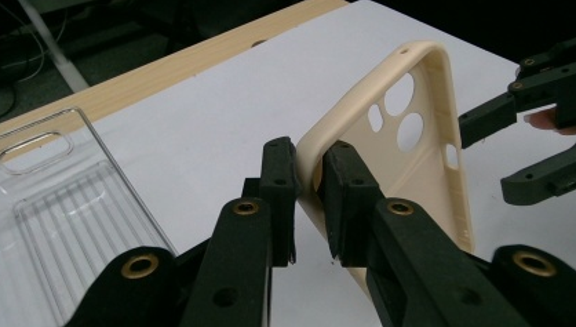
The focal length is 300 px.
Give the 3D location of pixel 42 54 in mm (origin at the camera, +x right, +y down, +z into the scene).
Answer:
(-1192, -528, 1438)

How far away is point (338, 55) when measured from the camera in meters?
0.460

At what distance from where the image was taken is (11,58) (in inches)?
56.48

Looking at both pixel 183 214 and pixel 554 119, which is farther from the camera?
pixel 183 214

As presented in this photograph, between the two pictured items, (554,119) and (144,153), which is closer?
(554,119)

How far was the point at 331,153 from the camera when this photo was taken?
0.334 feet

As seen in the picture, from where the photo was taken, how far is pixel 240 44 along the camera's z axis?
50.5 centimetres

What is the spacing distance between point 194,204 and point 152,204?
0.041 m

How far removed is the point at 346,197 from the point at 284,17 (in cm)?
56.7

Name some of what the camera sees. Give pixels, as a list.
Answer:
- beige phone case (401, 157)

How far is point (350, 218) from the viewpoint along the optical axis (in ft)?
0.271

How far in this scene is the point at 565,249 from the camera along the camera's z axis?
0.911 ft

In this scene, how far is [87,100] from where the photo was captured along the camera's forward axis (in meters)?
0.407

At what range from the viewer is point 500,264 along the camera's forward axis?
60mm

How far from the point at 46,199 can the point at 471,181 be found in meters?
0.438

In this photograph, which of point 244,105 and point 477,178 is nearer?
point 477,178

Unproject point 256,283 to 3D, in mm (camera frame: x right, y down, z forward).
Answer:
(-6, 22, 54)

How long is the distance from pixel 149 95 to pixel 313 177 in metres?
0.380
